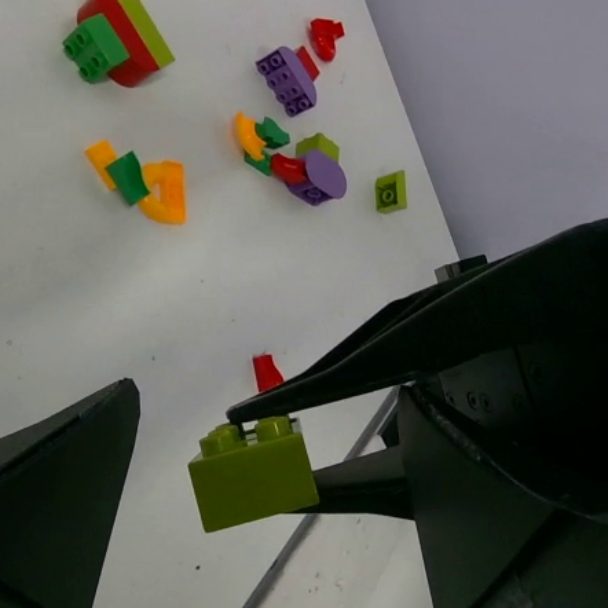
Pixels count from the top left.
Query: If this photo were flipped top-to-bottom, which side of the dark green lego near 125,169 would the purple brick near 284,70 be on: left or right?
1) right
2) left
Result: 1) right
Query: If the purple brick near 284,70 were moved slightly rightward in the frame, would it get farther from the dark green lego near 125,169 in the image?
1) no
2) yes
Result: 2) yes
